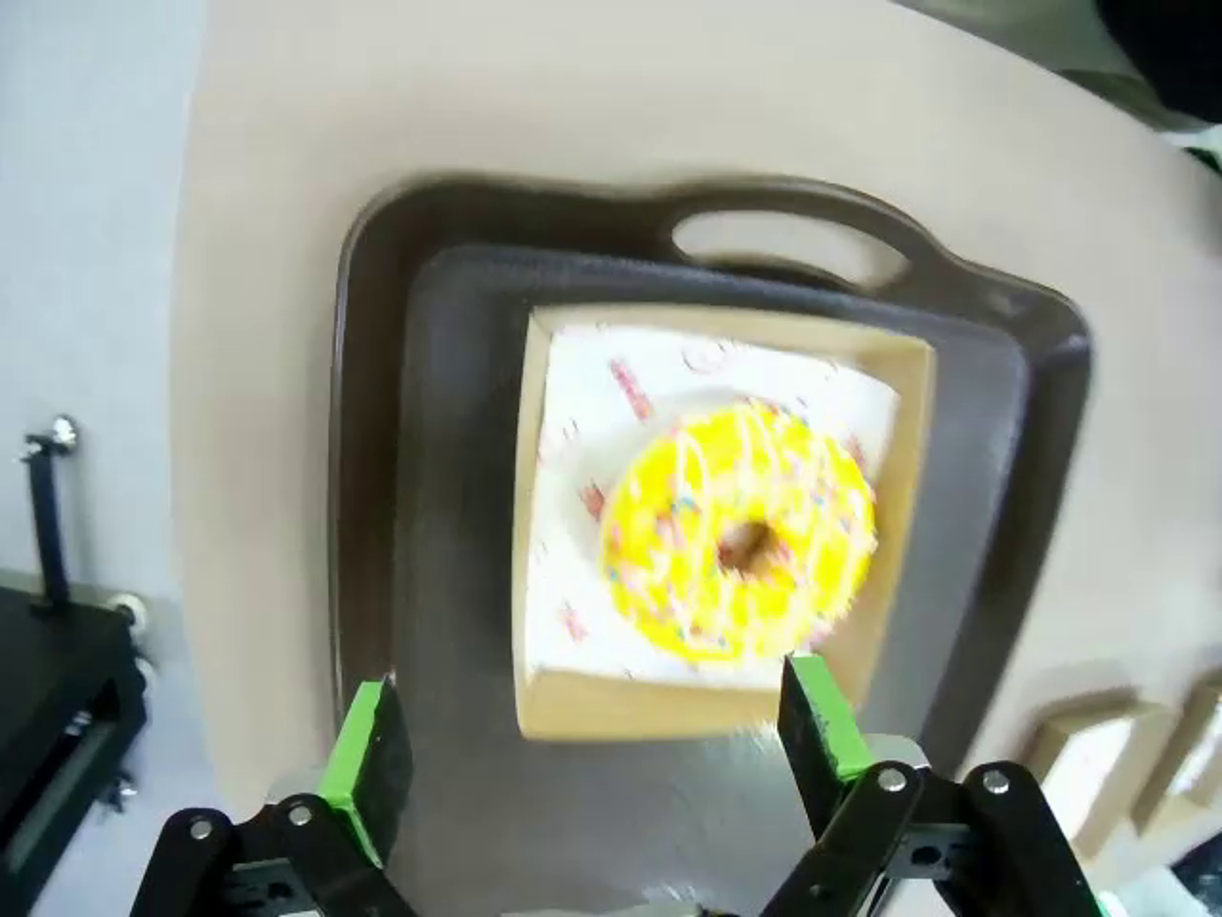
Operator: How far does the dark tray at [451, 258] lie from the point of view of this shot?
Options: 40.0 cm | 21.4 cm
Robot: 21.4 cm
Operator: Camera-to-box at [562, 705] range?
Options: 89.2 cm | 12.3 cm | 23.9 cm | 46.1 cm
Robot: 23.9 cm
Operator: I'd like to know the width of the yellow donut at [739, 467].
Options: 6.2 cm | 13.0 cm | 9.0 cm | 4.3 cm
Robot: 9.0 cm
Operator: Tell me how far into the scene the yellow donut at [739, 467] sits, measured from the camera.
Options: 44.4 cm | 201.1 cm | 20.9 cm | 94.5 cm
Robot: 20.9 cm
